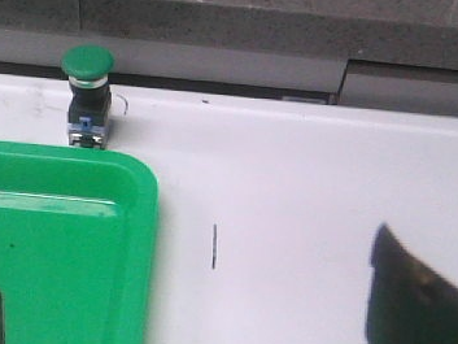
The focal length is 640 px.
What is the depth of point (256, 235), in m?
0.45
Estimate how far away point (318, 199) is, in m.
0.48
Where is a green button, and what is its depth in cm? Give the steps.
Pixel: (86, 61)
Opposite edges: (61, 62), (113, 62)
Size in pixels = 113 - 61 = 52 px
True size ≈ 3.8 cm
Depth = focal length × true size / size in pixels = 640 × 3.8 / 52 = 46.8 cm
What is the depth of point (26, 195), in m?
0.46
